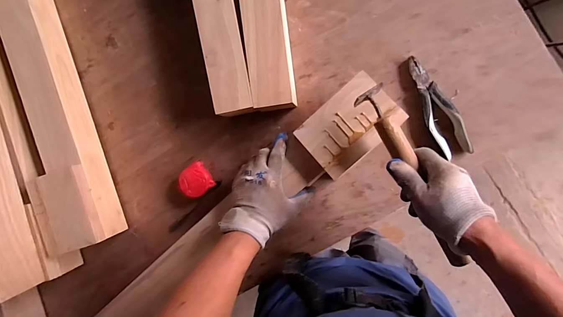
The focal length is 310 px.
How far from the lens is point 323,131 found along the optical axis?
0.509m

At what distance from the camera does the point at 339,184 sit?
604 mm

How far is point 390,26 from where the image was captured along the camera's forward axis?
1.921ft

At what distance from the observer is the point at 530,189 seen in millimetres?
1376

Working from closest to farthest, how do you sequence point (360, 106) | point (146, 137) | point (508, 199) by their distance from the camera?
point (360, 106), point (146, 137), point (508, 199)

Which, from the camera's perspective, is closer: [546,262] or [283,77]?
[283,77]

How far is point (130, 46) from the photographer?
2.185 feet

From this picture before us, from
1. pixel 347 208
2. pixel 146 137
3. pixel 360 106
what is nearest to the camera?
pixel 360 106

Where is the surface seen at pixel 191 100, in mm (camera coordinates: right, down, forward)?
(-187, -120, 647)

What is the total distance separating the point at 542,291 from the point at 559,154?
4.649 ft

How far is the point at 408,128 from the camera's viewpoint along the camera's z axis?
58.6 cm

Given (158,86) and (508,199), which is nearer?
(158,86)

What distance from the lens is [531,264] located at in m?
0.336

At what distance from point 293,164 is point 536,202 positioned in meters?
1.402

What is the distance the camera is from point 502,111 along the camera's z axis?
564 millimetres

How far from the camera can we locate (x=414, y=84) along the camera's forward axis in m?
0.571

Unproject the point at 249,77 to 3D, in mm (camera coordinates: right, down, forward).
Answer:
(-57, -142, 548)

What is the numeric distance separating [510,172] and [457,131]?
41.16 inches

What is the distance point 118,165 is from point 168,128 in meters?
0.156

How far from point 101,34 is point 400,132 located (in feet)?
2.148

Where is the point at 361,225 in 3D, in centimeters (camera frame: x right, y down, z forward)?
(16.0, 13.3, 61.8)

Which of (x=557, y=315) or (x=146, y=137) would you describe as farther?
(x=146, y=137)

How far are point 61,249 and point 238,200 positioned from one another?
38.2cm
